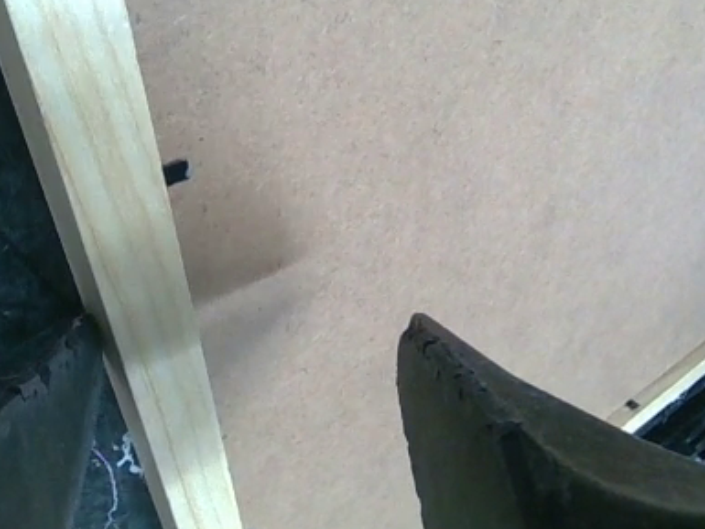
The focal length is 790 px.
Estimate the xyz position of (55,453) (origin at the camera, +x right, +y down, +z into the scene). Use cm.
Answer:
(-4.6, 3.0, 12.0)

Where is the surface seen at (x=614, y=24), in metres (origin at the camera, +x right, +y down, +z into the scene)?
(0.063, -0.058, 0.197)

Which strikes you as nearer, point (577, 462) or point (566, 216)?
point (577, 462)

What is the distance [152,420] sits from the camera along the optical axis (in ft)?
0.519

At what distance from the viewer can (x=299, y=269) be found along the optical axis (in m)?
0.170

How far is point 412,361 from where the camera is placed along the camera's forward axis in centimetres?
13.8

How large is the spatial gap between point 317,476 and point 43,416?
126 mm

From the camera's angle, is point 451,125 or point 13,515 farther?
point 451,125

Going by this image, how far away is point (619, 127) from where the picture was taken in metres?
0.228

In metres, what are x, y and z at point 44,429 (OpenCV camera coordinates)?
(-0.045, 0.024, 0.113)

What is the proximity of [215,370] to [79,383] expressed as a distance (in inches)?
1.60

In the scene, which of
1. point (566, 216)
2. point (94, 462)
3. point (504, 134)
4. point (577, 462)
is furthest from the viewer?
point (566, 216)

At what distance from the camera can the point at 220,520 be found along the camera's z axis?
7.70 inches

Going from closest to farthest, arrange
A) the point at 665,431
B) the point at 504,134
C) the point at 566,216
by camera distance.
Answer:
the point at 504,134 → the point at 566,216 → the point at 665,431

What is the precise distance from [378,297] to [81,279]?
0.269ft

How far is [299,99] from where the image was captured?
14.3 cm

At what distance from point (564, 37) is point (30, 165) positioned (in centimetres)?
12.5

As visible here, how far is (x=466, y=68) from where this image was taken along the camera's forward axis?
16.9 cm

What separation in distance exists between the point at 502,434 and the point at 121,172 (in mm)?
68

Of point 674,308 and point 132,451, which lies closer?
point 132,451

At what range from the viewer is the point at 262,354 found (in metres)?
0.178

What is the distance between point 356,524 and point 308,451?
0.058 m

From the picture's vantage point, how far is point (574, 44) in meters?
0.191
